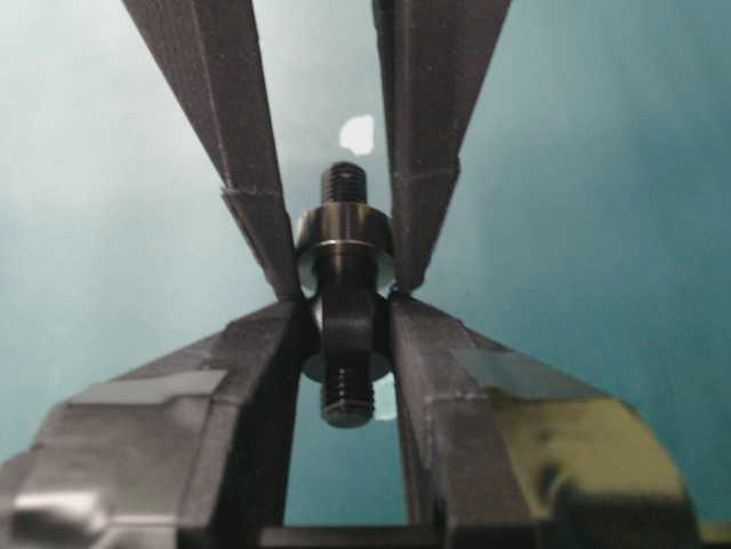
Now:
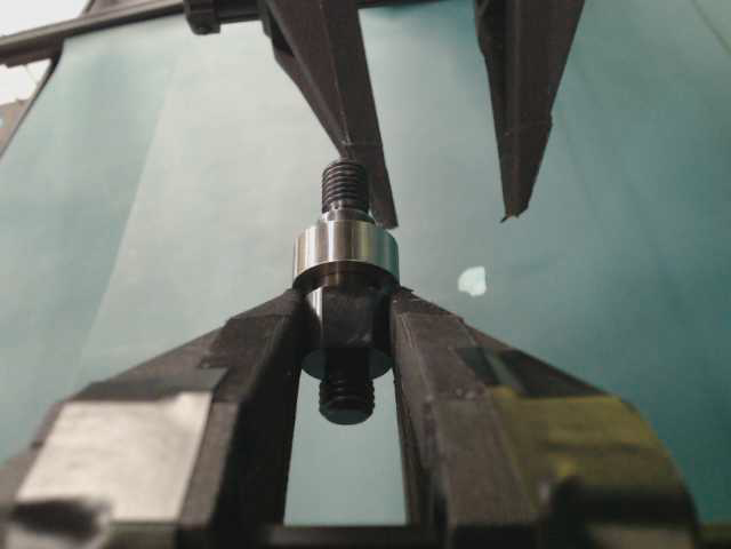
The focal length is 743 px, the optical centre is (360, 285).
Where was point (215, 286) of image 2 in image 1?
[38, 136]
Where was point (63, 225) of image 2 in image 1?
out of view
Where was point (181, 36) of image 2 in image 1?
out of view
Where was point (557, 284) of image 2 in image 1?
hidden
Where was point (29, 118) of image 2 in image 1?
out of view
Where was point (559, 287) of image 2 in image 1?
hidden
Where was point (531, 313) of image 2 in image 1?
hidden
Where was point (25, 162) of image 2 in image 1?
out of view
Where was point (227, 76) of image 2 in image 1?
out of view
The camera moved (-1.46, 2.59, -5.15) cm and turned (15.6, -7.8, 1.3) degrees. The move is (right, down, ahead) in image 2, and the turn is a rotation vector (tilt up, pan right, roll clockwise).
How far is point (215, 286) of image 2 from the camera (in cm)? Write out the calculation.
Match in image 1: (38, 136)
Lens distortion: small
With the camera's turn undone = (38, 136) rotated by (-15.6, 7.8, -1.3) degrees = (156, 349)
Shift in y = 349 - 286 = 63 px
Pixels from centre = 349 - 285 = 64 px
Depth = (focal length * move down - pixels from centre * move ahead) / shift = (743 * 2.59 - 64 * (-5.15)) / 63 = (1924.37 - (-329.6)) / 63 = 2253.97 / 63 = 35.8 cm
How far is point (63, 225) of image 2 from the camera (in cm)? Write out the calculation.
Match in image 1: out of view, so can't triangulate
Depth by eye ~ 43.1 cm
